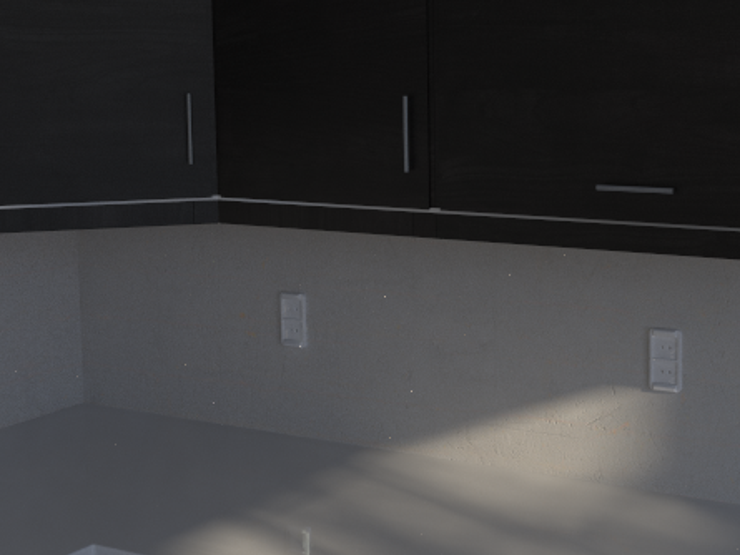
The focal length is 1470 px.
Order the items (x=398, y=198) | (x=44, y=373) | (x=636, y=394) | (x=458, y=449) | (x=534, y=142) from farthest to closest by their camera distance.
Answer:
(x=44, y=373) → (x=458, y=449) → (x=636, y=394) → (x=398, y=198) → (x=534, y=142)

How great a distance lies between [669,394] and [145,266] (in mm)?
1214

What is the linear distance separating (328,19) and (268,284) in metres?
0.75

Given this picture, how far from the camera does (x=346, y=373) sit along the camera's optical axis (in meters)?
2.96

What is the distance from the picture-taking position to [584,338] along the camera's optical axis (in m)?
2.66

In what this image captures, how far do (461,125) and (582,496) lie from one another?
0.72 meters

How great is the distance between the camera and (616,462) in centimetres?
266

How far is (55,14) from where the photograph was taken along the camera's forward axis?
8.34 ft

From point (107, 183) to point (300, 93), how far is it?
381mm

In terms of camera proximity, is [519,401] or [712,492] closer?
[712,492]

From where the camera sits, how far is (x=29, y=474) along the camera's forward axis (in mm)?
2849

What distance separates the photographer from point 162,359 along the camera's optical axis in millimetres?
3229

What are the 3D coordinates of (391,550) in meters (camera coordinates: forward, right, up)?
(2.38, 0.04, -0.43)

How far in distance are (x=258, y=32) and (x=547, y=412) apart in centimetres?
87

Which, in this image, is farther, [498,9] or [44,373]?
[44,373]

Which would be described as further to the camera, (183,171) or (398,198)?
(183,171)

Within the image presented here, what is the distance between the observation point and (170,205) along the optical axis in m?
2.64

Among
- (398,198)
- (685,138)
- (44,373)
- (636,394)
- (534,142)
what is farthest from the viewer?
(44,373)

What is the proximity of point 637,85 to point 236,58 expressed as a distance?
757 mm

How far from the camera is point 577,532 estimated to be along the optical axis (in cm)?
243

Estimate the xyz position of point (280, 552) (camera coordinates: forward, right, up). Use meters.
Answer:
(2.39, -0.14, -0.44)

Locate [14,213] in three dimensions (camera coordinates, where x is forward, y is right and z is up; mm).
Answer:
(2586, -611, 112)

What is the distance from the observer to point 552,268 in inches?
105
